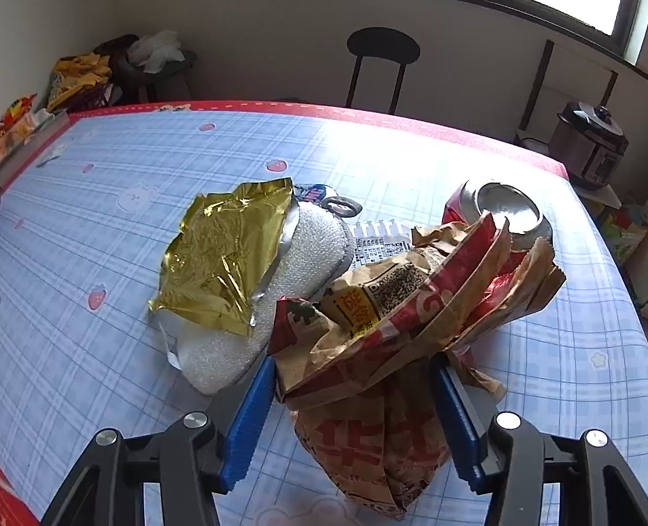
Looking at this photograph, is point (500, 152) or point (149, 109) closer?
point (500, 152)

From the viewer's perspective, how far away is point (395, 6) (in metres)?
0.846

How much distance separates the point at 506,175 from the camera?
0.361 metres

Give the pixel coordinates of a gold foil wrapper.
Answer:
(227, 256)

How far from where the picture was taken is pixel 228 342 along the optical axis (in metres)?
0.187

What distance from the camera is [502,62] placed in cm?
90.5

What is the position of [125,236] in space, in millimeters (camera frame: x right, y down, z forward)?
(-224, -31, 313)

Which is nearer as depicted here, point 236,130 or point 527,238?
point 527,238

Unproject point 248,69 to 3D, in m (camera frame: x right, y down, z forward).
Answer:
(-0.326, -0.794, 1.135)

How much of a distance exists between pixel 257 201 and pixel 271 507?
201 mm

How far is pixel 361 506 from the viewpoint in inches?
6.20

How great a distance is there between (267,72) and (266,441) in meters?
1.317

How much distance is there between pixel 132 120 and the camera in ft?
1.714

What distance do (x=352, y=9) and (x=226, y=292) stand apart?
45.82 inches

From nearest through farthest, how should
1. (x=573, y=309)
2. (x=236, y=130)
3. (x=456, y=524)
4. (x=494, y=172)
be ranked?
(x=456, y=524)
(x=573, y=309)
(x=494, y=172)
(x=236, y=130)

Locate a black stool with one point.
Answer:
(383, 43)

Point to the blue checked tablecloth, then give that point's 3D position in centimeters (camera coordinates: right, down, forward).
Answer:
(89,219), at (-30.8, -5.9, 33.9)

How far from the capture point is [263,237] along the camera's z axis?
0.635 feet

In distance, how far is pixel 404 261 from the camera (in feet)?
0.430

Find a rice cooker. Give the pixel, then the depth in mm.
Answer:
(593,147), 708 mm

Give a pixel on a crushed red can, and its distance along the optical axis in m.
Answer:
[503, 209], 0.177 m

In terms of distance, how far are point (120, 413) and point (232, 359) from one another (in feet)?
0.399
